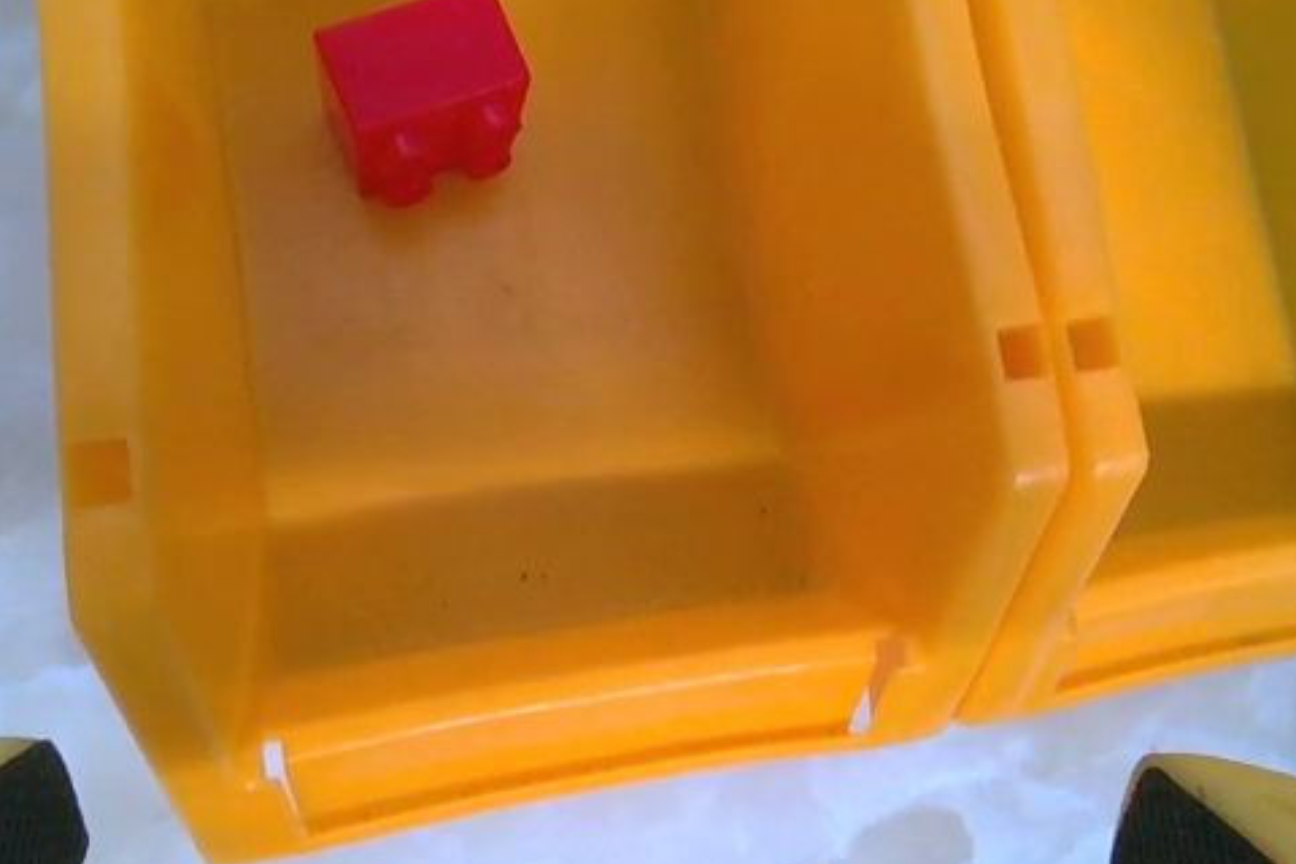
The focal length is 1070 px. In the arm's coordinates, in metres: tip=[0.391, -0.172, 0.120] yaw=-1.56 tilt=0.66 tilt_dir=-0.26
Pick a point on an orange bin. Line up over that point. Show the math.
Orange bin: at (641, 457)
Going straight down, the gripper lands at: (505, 724)
Offset right in the image: about 0.029 m
Offset up in the image: about 0.045 m
Image right, in the arm's axes = (cos(yaw), sin(yaw)) = (cos(-1.56), sin(-1.56)) = (0.011, -1.000)
Image up, in the arm's axes = (-sin(yaw), cos(yaw)) = (1.000, 0.011)
Move = offset right * image right + offset up * image up = 0.029 * (0.011, -1.000) + 0.045 * (1.000, 0.011) = (0.045, -0.029) m
Goal = tip + move = (0.391, -0.172) + (0.045, -0.029) = (0.436, -0.201) m
Distance to move = sqrt(0.045^2 + (-0.029)^2) = 0.054 m
Lined up before the move (within 0.02 m)? 0.054 >= 0.02, so no
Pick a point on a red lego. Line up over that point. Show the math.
Red lego: at (425, 74)
Going straight down, the gripper lands at: (505, 724)
Offset right in the image: about -0.015 m
Offset up in the image: about 0.104 m
Image right, in the arm's axes = (cos(yaw), sin(yaw)) = (cos(-1.56), sin(-1.56)) = (0.011, -1.000)
Image up, in the arm's axes = (-sin(yaw), cos(yaw)) = (1.000, 0.011)
Move = offset right * image right + offset up * image up = -0.015 * (0.011, -1.000) + 0.104 * (1.000, 0.011) = (0.104, 0.016) m
Goal = tip + move = (0.391, -0.172) + (0.104, 0.016) = (0.495, -0.156) m
Distance to move = sqrt(0.104^2 + 0.016^2) = 0.105 m
Lined up before the move (within 0.02 m)? 0.105 >= 0.02, so no
